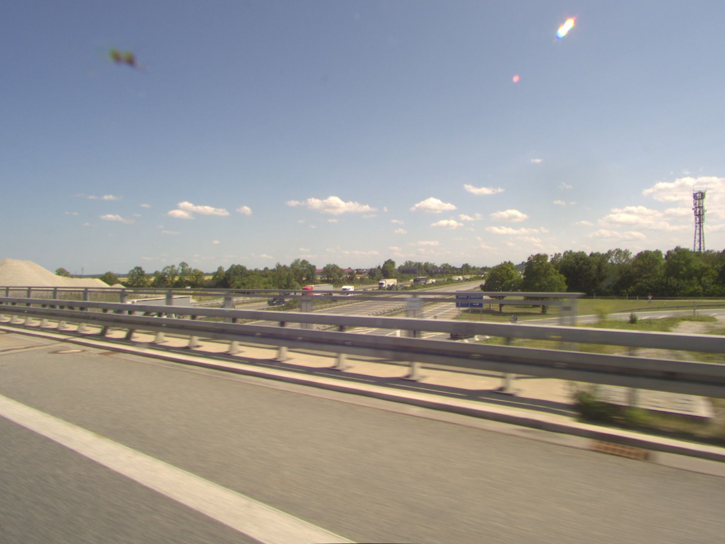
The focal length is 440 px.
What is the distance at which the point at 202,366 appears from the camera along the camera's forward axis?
778cm

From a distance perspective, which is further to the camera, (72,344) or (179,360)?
(72,344)

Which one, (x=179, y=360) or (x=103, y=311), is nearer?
(x=179, y=360)

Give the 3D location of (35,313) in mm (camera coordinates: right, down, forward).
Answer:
(-10078, 1236, 13701)

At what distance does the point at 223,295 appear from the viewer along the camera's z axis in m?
10.3

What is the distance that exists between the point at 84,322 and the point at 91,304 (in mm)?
530

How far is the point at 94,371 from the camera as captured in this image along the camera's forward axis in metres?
7.49

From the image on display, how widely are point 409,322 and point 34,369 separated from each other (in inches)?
254

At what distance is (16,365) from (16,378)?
1404 mm

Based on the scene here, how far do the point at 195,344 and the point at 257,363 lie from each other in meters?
2.45

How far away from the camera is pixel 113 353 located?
9.31 meters

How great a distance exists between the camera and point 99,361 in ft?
27.9

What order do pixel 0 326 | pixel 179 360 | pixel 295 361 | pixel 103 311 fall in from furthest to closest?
pixel 0 326
pixel 103 311
pixel 179 360
pixel 295 361

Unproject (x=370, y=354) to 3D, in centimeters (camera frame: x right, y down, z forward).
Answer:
(11, 113, 630)

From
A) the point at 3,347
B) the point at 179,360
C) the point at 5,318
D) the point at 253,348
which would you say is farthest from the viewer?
the point at 5,318

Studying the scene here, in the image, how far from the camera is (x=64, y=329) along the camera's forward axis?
12.8 m

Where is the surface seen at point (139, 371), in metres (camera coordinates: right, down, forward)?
(-3.73, 1.60, 7.40)

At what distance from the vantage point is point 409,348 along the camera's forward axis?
5.99m

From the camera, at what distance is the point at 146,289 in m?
12.3

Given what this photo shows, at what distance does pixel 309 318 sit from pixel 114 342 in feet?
18.9

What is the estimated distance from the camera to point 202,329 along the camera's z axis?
345 inches

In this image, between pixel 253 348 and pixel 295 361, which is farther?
pixel 253 348

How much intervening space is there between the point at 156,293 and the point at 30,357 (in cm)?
358
